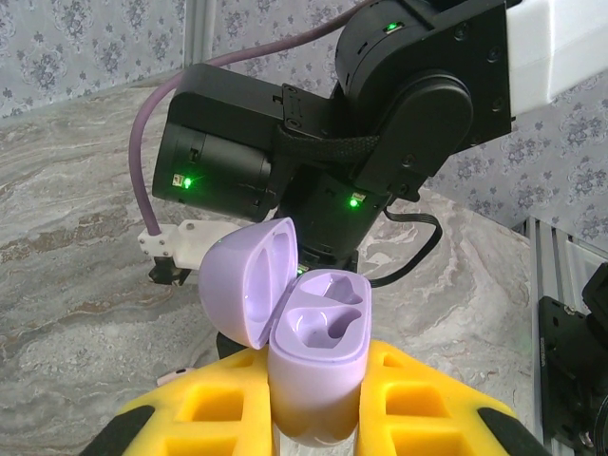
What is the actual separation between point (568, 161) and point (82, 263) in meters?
0.70

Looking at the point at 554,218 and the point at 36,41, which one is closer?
the point at 36,41

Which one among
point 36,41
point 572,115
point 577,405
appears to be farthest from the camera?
point 572,115

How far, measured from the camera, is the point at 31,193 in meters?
0.40

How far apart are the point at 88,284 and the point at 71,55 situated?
0.41 meters

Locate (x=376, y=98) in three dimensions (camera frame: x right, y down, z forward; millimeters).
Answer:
(28, -54, 155)

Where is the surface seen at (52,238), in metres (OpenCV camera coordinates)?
(-0.255, 0.010, 0.368)

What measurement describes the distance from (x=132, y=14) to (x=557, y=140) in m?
0.73

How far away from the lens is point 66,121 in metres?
0.51

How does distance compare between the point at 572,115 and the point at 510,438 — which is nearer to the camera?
the point at 510,438

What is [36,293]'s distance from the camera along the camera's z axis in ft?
1.06

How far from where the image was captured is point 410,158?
16.3 cm

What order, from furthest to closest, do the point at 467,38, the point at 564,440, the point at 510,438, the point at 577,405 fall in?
the point at 577,405, the point at 564,440, the point at 467,38, the point at 510,438

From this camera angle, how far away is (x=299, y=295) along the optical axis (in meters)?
0.09

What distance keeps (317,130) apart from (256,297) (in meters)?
0.12

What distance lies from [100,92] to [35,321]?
44.6 cm

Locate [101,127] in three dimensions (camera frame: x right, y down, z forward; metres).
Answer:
(-0.295, -0.143, 0.525)

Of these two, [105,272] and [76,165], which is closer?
[105,272]

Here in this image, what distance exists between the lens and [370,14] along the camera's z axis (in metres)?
0.18

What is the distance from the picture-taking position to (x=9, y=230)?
36.2cm

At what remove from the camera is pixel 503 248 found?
1.865 ft

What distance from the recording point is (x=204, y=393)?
6.8 centimetres

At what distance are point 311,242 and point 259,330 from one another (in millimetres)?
137
